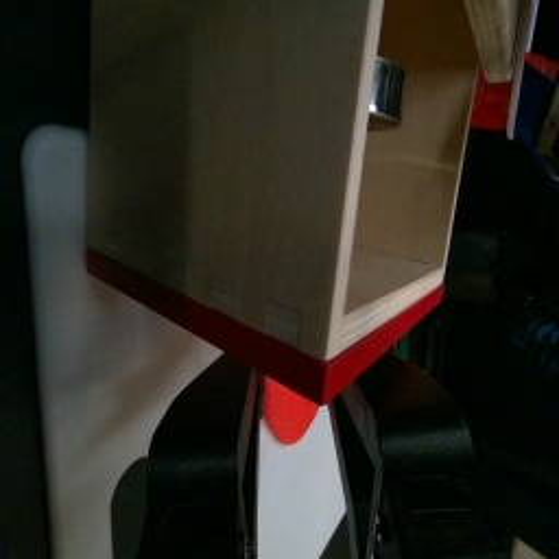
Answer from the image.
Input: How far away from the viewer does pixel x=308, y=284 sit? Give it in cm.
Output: 6.6 centimeters from the camera.
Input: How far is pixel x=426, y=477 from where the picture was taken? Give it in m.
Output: That's 0.072 meters.
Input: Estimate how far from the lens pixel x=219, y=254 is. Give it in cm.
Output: Roughly 7.9 centimeters.
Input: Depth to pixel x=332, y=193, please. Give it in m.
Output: 0.061 meters, roughly.
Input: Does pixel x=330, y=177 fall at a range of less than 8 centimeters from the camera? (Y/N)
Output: Y
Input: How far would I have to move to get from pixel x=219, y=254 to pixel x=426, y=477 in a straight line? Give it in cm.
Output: 5.8 centimeters
